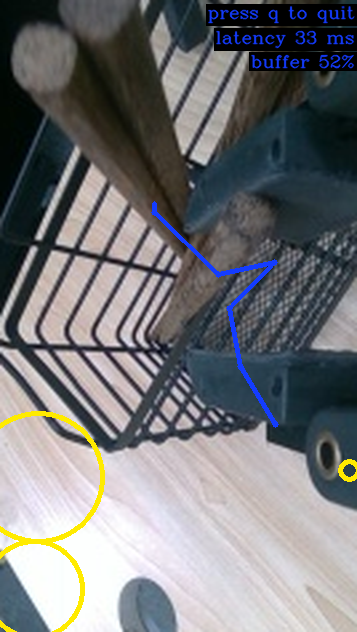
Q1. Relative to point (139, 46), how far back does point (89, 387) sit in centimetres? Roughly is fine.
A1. approximately 33 centimeters

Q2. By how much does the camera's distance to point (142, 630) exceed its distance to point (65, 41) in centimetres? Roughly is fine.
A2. approximately 29 centimeters

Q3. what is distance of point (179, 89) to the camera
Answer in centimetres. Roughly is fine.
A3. approximately 37 centimeters

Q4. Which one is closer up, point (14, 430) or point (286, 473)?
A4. point (286, 473)

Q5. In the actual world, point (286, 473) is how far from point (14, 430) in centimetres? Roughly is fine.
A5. approximately 24 centimeters

